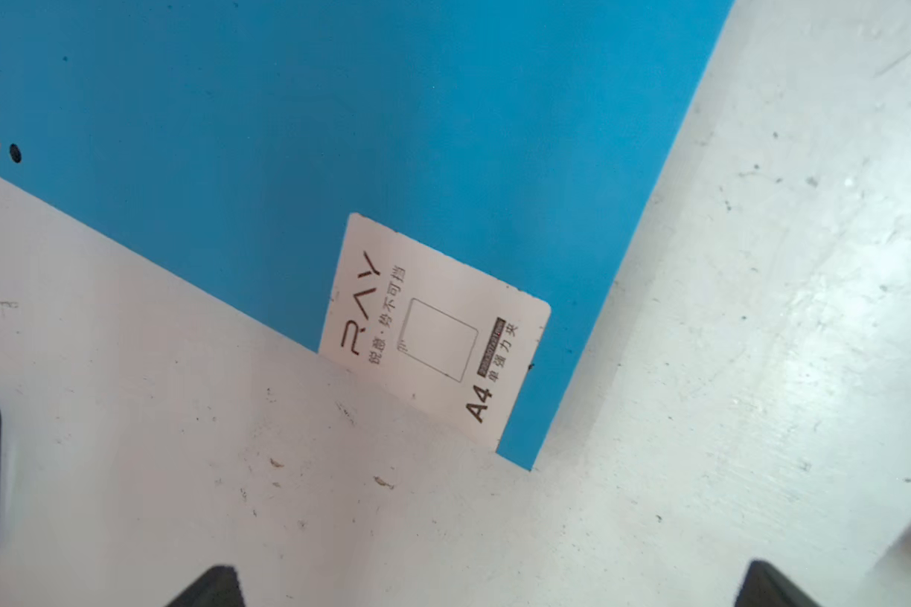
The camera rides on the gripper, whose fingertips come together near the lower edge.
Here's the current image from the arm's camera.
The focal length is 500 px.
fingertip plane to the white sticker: 103 mm.
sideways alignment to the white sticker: 15 mm to the left.
